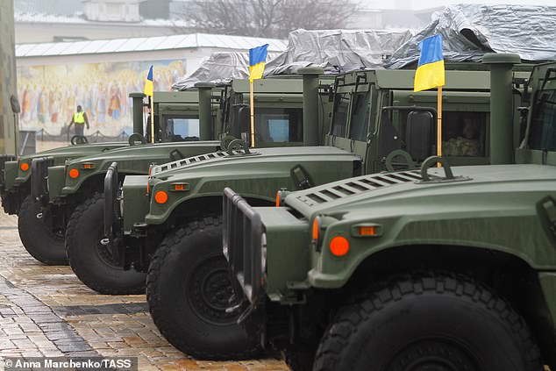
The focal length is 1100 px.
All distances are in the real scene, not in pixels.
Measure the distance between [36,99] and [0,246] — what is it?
27936 millimetres

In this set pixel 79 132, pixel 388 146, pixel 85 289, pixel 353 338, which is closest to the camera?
pixel 353 338

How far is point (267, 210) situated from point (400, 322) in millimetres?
1199

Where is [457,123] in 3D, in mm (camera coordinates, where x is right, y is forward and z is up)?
(1155, 7070, 401)

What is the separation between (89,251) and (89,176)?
0.83 meters

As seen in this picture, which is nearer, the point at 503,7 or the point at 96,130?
the point at 503,7

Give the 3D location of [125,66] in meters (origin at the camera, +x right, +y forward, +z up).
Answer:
(-5.22, 37.69, 4.10)

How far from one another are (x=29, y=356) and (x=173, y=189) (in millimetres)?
1379

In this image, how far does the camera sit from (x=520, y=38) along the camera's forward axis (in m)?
9.59

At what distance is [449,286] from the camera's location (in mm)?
4238

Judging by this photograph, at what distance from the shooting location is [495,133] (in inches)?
234

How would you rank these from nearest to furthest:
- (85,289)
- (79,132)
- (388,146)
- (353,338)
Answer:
1. (353,338)
2. (388,146)
3. (85,289)
4. (79,132)

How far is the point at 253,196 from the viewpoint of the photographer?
276 inches

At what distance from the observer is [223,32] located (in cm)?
5728

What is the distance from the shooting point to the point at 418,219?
4242 mm

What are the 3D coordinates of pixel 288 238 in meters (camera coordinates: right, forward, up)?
(0.04, 4.51, -0.22)

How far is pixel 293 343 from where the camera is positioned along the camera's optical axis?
4.62m

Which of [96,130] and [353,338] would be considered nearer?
[353,338]

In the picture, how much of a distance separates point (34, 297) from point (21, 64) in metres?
32.8

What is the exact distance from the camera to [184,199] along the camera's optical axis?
7.00m

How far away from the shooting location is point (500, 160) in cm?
595

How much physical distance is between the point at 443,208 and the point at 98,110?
116 feet

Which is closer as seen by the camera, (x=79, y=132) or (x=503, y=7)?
(x=503, y=7)
